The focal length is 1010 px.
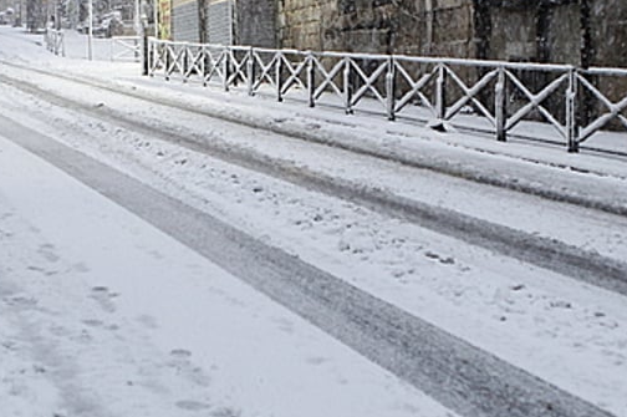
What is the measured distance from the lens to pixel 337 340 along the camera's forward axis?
4562 millimetres

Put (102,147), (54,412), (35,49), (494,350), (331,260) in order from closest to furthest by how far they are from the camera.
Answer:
1. (54,412)
2. (494,350)
3. (331,260)
4. (102,147)
5. (35,49)

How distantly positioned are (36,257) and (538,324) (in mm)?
2951

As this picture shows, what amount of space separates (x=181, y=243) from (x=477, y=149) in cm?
615

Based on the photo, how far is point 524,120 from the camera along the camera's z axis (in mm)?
13964

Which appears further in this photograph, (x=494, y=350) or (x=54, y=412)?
(x=494, y=350)

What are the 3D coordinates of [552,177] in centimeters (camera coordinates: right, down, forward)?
(228, -31, 981)

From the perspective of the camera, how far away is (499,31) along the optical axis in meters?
17.2

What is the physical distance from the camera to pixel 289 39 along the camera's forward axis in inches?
983

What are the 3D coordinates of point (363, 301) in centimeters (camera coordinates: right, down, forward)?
(25, 46, 520)

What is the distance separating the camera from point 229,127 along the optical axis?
13836mm

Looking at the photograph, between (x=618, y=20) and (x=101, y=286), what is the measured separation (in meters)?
10.8

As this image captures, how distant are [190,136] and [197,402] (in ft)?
29.0

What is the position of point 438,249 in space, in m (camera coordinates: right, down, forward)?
(0.77, 0.25, 6.41)

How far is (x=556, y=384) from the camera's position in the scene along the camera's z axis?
13.5 ft

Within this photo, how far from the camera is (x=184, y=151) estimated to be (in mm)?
10890

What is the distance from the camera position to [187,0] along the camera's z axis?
32.9m

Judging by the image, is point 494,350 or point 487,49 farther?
point 487,49

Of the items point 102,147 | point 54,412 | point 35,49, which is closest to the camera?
point 54,412

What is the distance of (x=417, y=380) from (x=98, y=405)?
1243mm

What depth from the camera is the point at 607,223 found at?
7579 mm

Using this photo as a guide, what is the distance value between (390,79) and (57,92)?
7.28 metres

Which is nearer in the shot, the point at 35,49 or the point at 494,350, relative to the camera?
the point at 494,350
